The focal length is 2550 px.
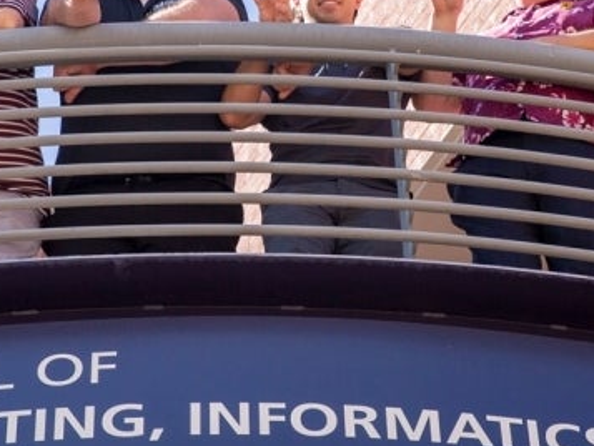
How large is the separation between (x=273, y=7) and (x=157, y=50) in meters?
0.55

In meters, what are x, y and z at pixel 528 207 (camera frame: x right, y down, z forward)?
(0.73, -0.05, 8.04)

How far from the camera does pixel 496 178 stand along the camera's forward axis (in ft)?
25.3

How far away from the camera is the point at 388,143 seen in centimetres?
752

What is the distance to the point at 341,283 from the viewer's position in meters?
7.30

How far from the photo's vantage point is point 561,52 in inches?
315

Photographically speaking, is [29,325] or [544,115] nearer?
[29,325]

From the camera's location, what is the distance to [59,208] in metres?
7.72

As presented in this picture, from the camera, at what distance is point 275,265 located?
7.28 metres

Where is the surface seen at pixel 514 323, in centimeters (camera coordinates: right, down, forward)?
(63, 29, 738)

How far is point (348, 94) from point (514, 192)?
0.66 m

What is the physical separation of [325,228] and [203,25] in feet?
2.66

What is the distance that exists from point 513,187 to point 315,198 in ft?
2.00

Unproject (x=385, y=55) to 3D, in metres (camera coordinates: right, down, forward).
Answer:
(0.27, -0.52, 7.94)

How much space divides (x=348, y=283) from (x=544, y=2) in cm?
173

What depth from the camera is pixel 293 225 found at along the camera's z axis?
7.63 m

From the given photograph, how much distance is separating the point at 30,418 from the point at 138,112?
42.6 inches

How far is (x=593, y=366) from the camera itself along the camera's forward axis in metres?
7.32

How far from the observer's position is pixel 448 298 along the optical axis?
24.1 feet
